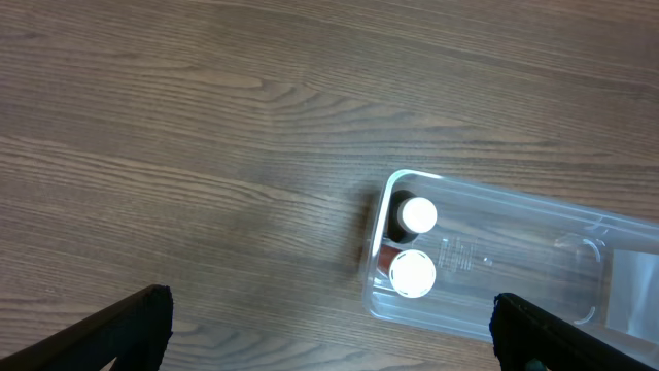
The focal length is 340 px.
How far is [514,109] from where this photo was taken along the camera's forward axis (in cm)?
41.8

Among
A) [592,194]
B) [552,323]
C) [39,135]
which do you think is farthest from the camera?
[592,194]

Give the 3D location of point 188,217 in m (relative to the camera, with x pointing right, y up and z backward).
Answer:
(-0.157, -0.035, -0.370)

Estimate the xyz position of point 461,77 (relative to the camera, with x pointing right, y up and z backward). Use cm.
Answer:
(16.4, 13.6, -41.7)

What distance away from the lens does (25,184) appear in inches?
14.14

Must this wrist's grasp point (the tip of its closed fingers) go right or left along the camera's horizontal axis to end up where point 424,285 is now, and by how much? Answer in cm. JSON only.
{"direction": "right", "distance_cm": 6.9}

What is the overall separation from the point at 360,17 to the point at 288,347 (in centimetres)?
39.9

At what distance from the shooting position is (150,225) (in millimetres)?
366

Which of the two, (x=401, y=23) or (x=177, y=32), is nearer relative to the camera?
(x=177, y=32)

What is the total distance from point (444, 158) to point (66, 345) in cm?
39.5

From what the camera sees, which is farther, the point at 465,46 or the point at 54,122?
the point at 465,46

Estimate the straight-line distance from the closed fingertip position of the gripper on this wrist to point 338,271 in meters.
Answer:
0.290

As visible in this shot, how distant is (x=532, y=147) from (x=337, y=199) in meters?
0.255

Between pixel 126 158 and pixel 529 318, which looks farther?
pixel 126 158

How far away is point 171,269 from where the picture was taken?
14.28 inches

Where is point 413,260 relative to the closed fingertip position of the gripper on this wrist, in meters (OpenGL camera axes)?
(0.061, -0.020, -0.147)

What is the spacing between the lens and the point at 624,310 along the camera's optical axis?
0.376 metres

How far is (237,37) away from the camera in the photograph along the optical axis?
1.304ft

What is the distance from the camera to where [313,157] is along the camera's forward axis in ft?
1.278

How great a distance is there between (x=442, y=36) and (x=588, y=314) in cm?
38.4

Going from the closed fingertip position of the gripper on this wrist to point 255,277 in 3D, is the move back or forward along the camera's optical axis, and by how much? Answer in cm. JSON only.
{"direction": "forward", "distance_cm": 27.4}

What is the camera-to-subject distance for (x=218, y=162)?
0.379 meters

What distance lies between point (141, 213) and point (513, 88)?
47.0cm

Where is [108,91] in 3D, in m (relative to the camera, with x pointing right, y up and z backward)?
(-0.253, 0.108, -0.377)

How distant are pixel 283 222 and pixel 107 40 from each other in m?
0.293

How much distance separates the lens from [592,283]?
15.83 inches

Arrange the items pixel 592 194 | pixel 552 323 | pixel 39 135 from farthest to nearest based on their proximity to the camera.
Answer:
pixel 592 194
pixel 39 135
pixel 552 323
